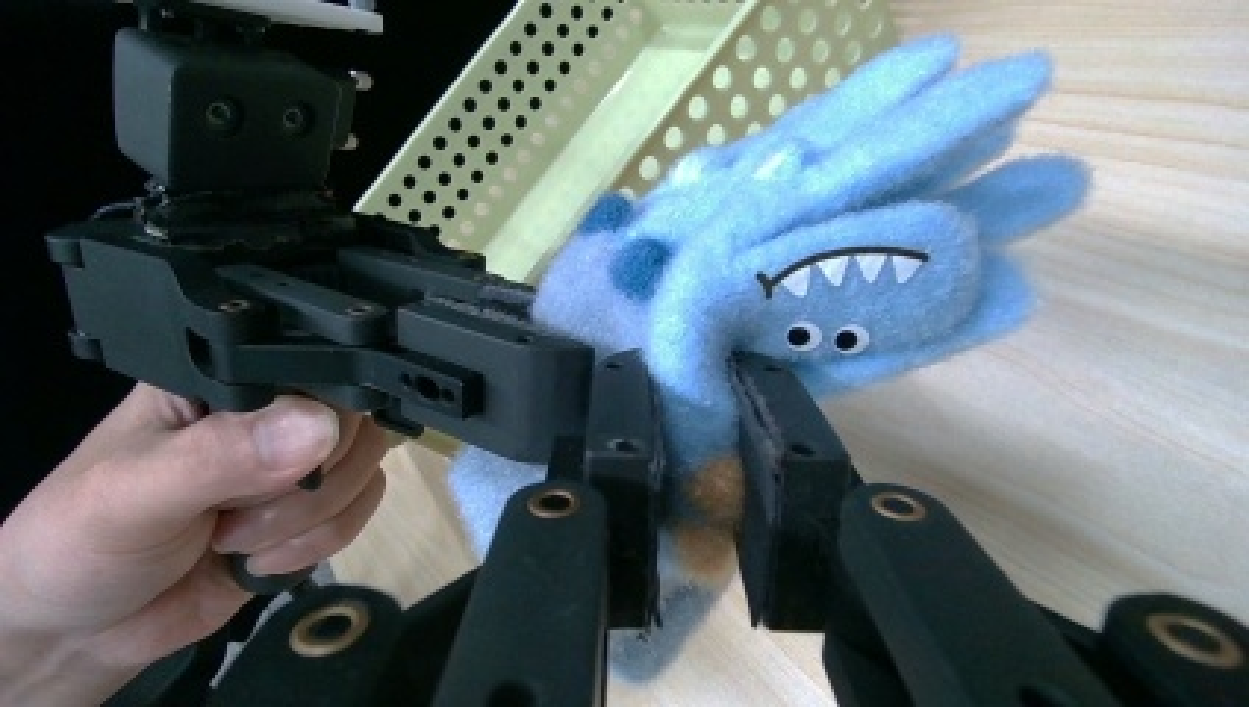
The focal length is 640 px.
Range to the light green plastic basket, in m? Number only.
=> 0.424
